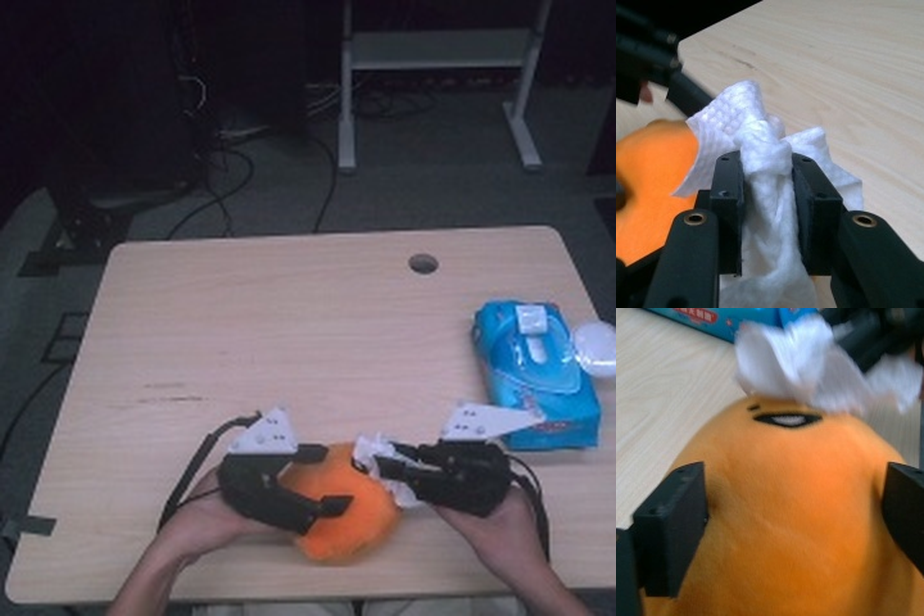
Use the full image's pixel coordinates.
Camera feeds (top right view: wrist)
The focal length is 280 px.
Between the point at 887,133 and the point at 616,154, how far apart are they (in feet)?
0.700

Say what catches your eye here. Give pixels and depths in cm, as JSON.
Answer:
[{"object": "toy", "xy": [635, 186], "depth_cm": 11.2}, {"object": "crumpled white tissue", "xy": [746, 122], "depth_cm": 10.9}]

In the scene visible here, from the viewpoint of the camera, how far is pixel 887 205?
20.2 centimetres

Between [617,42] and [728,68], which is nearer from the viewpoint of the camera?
[617,42]

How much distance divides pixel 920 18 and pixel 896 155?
0.254m

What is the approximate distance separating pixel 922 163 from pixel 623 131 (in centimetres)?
30.6

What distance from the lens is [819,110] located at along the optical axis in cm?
28.5

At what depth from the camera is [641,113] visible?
33.9 centimetres

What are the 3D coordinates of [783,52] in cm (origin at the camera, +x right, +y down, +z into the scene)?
(1.7, -14.0, 38.8)

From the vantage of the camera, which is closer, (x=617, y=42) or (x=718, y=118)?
(x=718, y=118)

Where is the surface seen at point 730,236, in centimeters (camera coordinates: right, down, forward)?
(-1.0, 2.2, 7.2)

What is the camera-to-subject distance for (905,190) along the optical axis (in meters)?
0.209

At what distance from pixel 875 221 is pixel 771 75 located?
0.999 ft

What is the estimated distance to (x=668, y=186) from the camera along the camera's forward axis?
0.345 ft

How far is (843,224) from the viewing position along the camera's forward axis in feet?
0.220

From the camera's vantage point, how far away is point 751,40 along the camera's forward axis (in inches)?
17.14

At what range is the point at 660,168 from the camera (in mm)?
110
